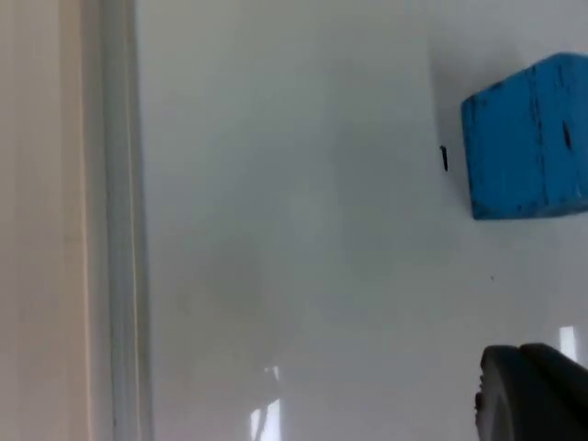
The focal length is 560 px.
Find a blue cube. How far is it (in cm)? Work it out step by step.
Position in the image: (525, 124)
Edge pixels: (524, 70), (524, 217)
Size in the image = 217 - 70 = 147 px
Actual size ≈ 5.6 cm
Distance from the camera = focal length · actual size / size in the image = 560 · 5.6 / 147 = 21.3 cm
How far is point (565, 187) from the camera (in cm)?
20.0
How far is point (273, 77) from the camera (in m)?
0.208
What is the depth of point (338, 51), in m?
0.222
